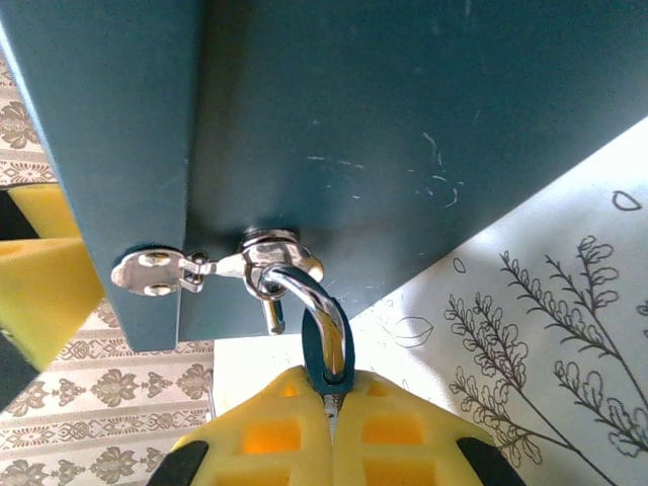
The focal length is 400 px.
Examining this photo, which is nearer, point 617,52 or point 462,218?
point 617,52

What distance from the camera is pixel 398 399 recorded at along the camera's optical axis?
0.076 meters

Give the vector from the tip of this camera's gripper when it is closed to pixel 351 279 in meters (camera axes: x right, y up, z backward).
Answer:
(0.005, 0.026, -0.013)

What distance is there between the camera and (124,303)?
0.093m

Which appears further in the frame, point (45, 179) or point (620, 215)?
point (45, 179)

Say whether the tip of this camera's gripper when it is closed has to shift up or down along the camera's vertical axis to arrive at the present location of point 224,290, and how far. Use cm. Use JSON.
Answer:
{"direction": "up", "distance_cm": 2.4}

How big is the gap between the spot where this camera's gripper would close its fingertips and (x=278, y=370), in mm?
156

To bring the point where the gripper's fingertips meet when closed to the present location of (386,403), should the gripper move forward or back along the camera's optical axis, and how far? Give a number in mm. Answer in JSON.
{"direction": "back", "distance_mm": 18}

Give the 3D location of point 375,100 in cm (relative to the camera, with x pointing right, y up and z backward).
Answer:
(0.6, 1.8, -5.0)

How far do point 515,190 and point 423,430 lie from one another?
0.045 m

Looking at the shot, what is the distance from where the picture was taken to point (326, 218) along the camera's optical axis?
75 millimetres

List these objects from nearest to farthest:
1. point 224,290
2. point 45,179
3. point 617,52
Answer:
1. point 617,52
2. point 224,290
3. point 45,179

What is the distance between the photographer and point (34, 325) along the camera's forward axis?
0.359ft

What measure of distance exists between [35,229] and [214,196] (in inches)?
7.64

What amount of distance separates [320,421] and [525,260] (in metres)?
0.047

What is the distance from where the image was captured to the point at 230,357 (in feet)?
1.494

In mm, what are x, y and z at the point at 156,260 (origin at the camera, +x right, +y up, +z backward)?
(-31, -3, -73)

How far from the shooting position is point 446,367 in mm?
93

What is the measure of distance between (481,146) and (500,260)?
0.028 meters

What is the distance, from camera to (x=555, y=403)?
0.066 meters

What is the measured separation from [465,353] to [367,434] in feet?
0.102

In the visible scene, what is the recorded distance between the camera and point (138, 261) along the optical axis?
0.234ft

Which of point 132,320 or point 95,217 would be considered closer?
point 95,217

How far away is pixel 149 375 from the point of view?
0.689 m

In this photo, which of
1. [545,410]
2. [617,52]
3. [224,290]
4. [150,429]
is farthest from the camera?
[150,429]

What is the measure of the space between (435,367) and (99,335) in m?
0.699

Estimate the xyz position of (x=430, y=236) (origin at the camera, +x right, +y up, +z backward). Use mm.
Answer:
(23, 1, -86)
